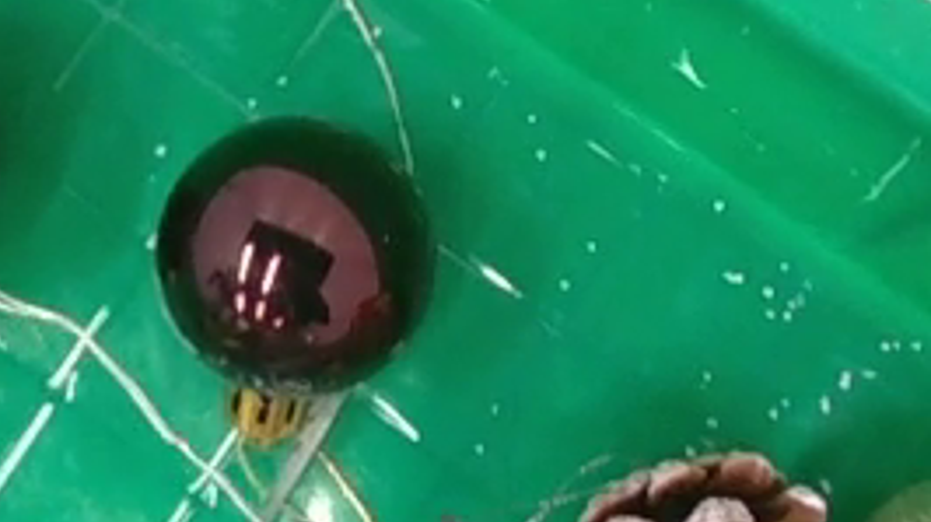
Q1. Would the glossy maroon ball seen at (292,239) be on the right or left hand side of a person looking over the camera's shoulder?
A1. Left

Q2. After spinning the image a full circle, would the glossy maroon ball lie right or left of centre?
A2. Left

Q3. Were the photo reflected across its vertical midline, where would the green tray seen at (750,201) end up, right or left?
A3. Left

